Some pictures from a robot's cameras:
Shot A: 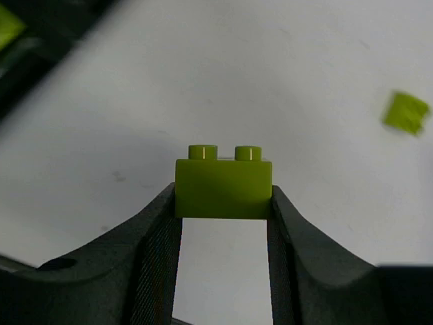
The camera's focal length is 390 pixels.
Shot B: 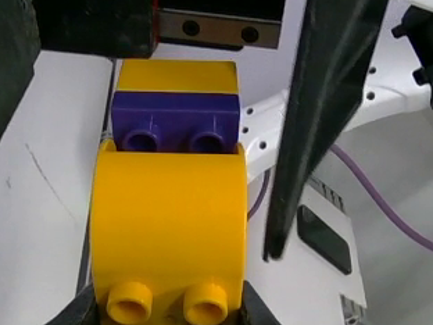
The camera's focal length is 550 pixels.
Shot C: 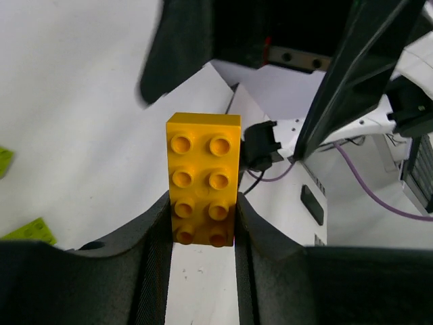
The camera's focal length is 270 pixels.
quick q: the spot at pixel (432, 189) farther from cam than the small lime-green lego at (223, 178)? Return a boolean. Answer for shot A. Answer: True
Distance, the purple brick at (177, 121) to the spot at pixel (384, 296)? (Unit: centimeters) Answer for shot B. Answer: 145.5 cm.
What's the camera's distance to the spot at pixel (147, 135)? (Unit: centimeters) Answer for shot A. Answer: 27.6 cm.
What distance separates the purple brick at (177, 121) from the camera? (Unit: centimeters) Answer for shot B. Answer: 12.6 cm.
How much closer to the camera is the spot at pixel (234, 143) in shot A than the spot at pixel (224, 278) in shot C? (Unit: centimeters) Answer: 21.7 cm.
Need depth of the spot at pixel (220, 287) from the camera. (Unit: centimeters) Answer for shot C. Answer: 50.3 cm.
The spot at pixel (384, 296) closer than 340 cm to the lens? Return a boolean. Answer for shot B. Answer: True
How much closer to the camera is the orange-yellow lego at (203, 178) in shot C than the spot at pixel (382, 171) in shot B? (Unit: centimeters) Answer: 102.5 cm.
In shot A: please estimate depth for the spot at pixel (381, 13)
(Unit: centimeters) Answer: 31.0 cm.
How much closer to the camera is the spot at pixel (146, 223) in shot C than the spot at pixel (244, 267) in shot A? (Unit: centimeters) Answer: 24.5 cm.
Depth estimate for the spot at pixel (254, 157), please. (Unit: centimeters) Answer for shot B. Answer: 49.8 cm.
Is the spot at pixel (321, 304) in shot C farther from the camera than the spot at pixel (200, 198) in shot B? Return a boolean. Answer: False
